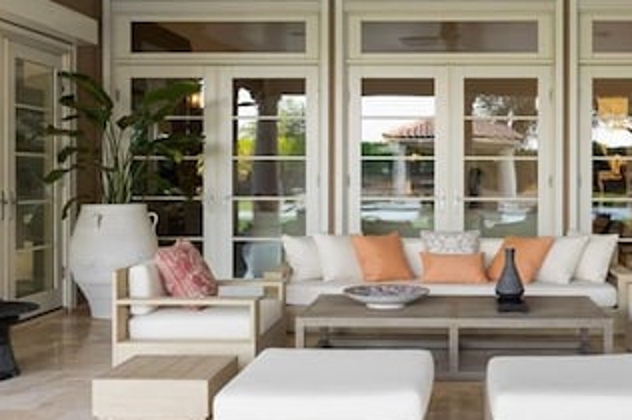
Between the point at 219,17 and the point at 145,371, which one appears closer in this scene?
the point at 145,371

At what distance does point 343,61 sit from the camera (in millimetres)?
7883

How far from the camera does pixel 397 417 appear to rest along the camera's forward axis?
10.6 feet

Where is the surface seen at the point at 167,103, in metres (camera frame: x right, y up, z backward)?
(-1.30, 0.96, -7.90)

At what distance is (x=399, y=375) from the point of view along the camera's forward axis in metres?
3.46

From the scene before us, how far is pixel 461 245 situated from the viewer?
623 centimetres

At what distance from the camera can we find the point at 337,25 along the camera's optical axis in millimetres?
7846

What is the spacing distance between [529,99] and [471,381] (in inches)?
149

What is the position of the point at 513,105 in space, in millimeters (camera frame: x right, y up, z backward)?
(1820, 973, -7771)

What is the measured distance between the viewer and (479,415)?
4.06m

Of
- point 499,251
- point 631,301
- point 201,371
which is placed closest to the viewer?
point 201,371

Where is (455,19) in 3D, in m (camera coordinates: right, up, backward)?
(1.27, 1.76, -7.76)

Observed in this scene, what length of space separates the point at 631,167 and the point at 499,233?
137 cm

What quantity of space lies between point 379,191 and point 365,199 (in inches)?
5.9

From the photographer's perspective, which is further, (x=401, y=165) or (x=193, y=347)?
(x=401, y=165)

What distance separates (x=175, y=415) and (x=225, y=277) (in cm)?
399

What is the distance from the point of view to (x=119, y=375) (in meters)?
4.30

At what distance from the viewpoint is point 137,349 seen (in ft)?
16.1

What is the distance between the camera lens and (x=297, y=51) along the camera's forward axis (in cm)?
801

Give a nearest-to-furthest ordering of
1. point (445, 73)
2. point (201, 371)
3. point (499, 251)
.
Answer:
point (201, 371) < point (499, 251) < point (445, 73)

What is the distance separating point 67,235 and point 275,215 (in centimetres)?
178

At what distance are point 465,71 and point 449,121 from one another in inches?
19.0

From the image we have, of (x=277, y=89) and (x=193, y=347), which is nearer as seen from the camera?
(x=193, y=347)
